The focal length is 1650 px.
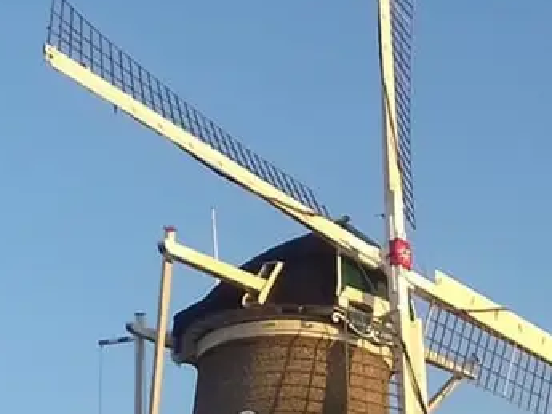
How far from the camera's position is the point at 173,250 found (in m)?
20.1

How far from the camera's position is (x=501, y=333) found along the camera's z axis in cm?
2123

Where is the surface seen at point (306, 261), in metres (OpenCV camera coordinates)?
(0.39, 0.69, 20.99)

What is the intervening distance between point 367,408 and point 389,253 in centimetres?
196

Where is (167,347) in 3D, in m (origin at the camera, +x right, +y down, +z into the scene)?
(-1.41, 1.84, 21.65)

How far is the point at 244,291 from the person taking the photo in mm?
20860

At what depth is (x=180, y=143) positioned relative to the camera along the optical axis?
64.5 ft

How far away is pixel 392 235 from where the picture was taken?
68.4ft

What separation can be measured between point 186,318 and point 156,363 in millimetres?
1183

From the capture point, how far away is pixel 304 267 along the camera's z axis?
2093 centimetres

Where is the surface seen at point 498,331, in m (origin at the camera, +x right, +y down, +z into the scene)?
(2.88, 1.62, 21.21)

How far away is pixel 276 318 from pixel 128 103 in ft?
10.6

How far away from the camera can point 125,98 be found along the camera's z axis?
19520mm

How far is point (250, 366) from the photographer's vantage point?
804 inches

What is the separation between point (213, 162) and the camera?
19.9 metres

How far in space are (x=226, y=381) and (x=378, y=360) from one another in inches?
76.1

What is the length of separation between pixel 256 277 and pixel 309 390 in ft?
5.22

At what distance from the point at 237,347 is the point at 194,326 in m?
0.82
